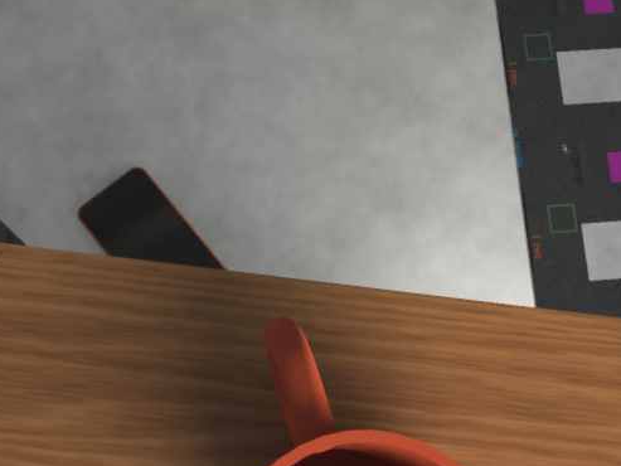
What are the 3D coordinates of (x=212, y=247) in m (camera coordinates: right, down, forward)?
(-0.088, 0.013, 0.945)

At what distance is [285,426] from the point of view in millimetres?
355

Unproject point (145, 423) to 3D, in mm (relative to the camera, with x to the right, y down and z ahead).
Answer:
(-55, 64, 353)

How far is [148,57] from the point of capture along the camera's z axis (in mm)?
981

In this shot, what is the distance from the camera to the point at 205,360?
35.8 centimetres

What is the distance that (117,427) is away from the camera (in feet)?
1.155

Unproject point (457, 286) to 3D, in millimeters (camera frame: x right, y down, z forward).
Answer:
(133, 48, 948)

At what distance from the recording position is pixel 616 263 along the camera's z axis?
5.194 ft

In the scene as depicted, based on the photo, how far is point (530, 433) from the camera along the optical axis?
35.8 centimetres

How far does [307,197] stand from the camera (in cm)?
95.9

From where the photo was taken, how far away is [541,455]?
0.357 metres

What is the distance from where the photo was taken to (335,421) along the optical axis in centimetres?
35.6
